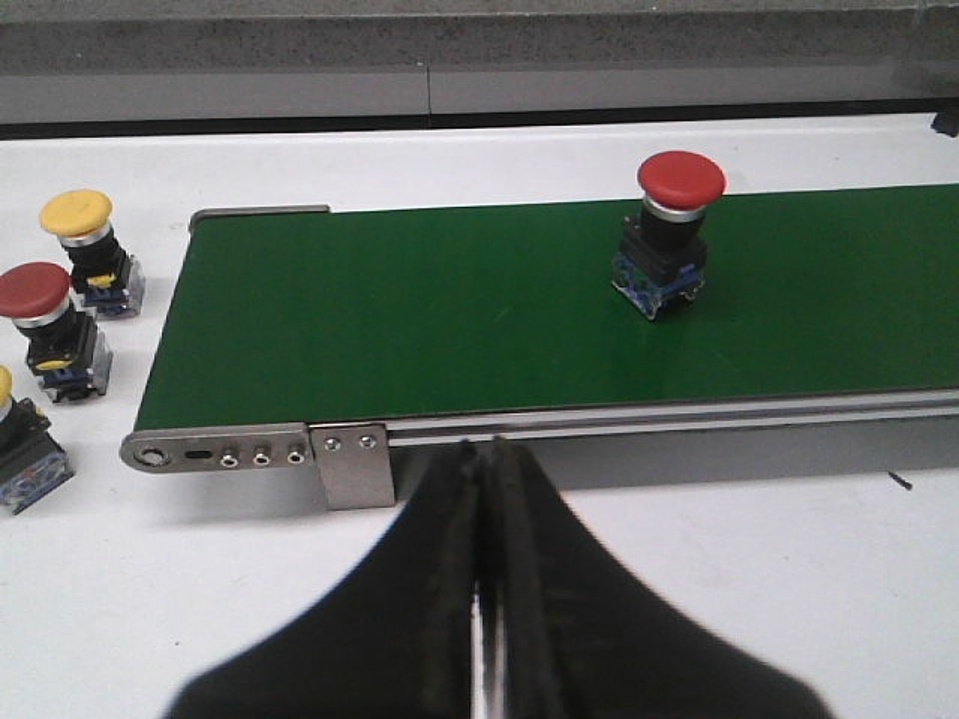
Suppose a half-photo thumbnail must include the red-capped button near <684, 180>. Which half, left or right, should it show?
Right.
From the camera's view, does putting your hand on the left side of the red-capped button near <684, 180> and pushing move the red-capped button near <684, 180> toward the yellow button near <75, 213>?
No.
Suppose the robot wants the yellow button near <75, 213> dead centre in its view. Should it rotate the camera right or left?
Left.
